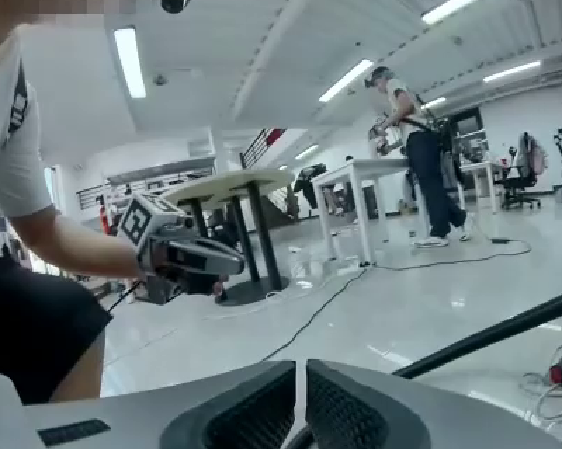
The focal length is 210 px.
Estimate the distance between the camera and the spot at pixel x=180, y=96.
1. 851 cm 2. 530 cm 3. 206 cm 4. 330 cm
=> 4. 330 cm
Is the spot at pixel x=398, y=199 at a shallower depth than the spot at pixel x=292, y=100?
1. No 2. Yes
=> 1. No
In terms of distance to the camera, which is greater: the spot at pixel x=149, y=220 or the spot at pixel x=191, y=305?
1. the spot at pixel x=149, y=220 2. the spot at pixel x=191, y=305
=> 2. the spot at pixel x=191, y=305
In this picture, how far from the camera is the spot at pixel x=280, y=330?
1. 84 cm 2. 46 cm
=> 1. 84 cm
